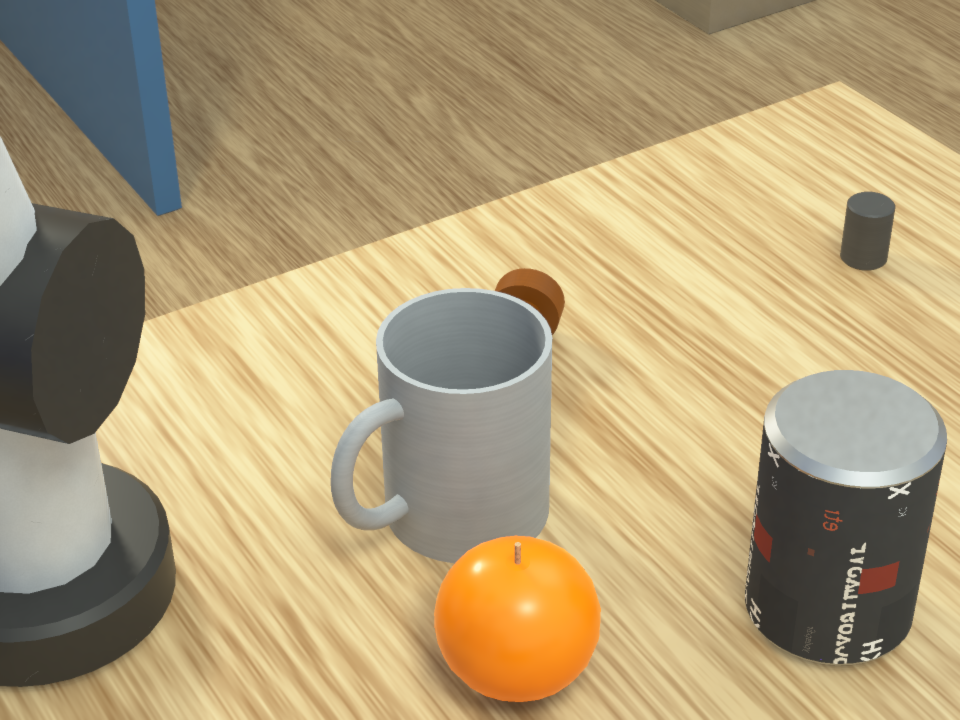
From the camera, how far is point <521, 111> in mm? -> Around 2634 mm.
Is the cylinder at <867, 230> nearer to the camera than the can at <842, 515>, or the other way round? -> The can.
How far away from the viewer does the mug at <456, 437> sit in mm? -> Around 785 mm.
How far back from the lens is point <869, 575> in mm? -> Around 741 mm.
Of the two, point <117, 431> and point <504, 394>, which one is farther back? -> Point <117, 431>.
Could you check which is nearer to the camera, point <141, 238> or point <67, 295>? -> Point <67, 295>.
If I drew a straight line from point <67, 295> to the can at <842, 515>, how long would it be in mm? -> Around 316 mm.
Point <477, 576> — depth in mm? -> Around 737 mm.
